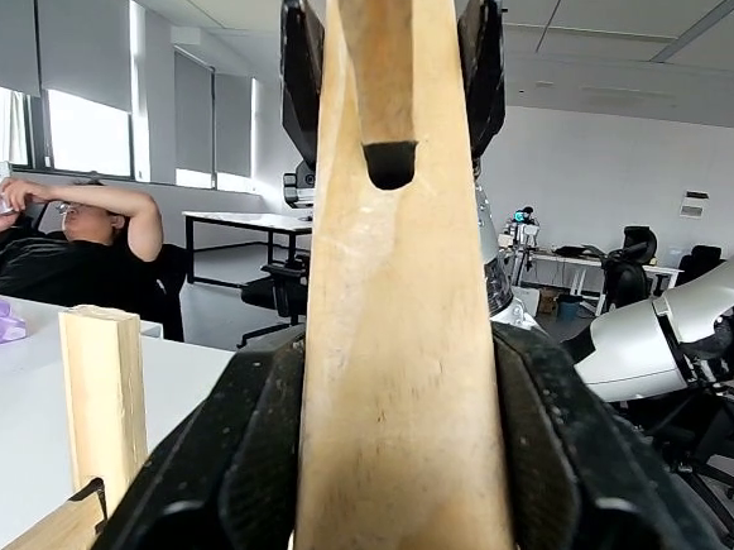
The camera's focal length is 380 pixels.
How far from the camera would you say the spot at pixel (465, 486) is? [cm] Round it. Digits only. 6
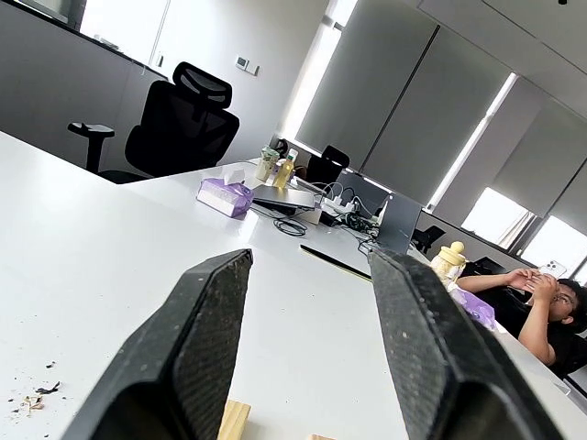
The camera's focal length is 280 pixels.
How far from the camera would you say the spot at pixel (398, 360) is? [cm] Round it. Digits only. 7
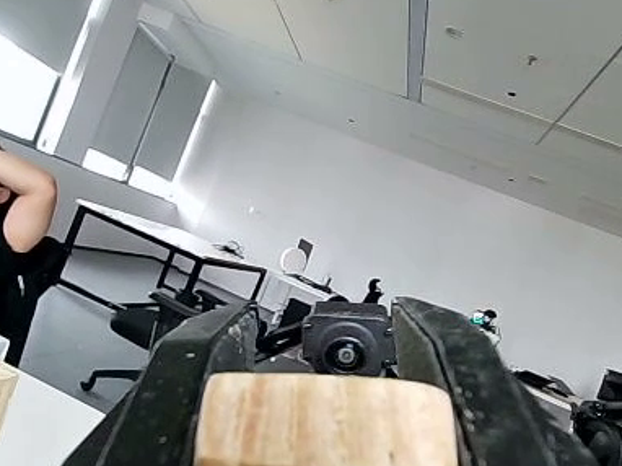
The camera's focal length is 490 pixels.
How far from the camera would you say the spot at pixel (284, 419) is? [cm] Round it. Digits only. 6
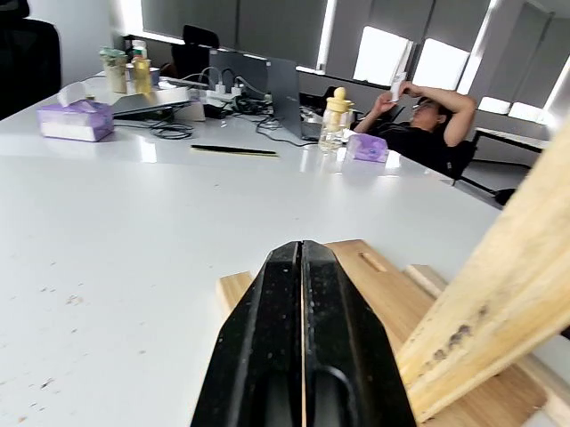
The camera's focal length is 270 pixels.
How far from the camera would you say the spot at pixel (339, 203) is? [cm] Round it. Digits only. 53
